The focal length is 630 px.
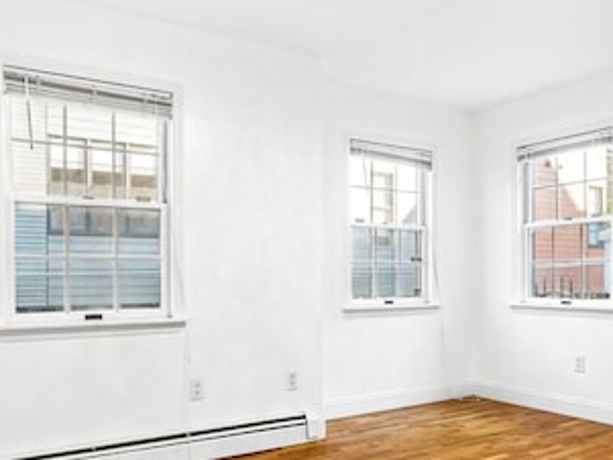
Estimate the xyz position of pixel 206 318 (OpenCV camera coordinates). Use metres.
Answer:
(-0.60, 0.55, 3.87)

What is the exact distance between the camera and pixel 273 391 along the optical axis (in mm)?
4065

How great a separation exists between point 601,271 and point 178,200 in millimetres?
3131

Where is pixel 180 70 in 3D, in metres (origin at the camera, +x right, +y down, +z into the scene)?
(-0.74, -0.93, 3.88)

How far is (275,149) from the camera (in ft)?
13.8

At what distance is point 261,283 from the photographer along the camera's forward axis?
4.08 meters

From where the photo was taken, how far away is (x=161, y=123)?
3867 mm

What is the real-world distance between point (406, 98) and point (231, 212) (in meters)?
2.07

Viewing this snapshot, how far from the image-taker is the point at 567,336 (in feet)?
15.6

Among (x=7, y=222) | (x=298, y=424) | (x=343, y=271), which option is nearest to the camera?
(x=7, y=222)

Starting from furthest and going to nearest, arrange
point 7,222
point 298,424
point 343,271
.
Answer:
point 343,271 > point 298,424 > point 7,222

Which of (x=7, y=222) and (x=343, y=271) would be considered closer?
(x=7, y=222)

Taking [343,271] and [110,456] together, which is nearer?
[110,456]

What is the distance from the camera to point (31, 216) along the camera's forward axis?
3467 mm

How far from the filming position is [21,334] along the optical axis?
3308 millimetres

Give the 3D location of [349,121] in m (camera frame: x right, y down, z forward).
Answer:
(0.35, -0.84, 5.01)

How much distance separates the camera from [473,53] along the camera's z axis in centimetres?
424

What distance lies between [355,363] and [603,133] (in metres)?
2.54

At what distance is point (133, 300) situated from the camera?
12.2ft

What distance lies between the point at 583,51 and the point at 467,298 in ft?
7.53

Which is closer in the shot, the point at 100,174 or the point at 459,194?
the point at 100,174

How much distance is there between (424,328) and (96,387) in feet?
9.12

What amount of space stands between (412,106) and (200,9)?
7.42ft
